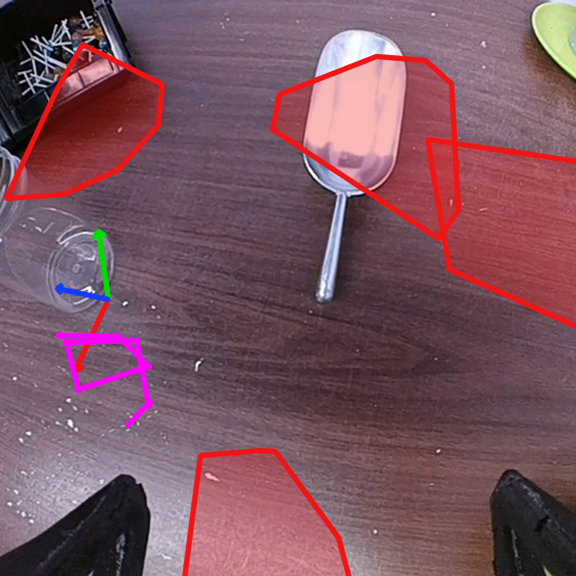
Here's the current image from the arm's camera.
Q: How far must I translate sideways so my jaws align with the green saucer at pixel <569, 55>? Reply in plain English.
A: 25.1 cm right.
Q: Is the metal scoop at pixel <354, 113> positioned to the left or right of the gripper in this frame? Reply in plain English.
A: I'd say right.
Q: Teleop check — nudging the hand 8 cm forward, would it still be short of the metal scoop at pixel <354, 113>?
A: yes
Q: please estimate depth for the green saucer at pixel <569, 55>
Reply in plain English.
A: Estimated at 29.9 cm.
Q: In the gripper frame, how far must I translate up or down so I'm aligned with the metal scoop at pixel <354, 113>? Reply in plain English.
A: 9.0 cm up relative to the gripper axis.
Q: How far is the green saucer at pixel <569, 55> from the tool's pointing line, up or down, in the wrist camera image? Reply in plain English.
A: Move 17.3 cm up.
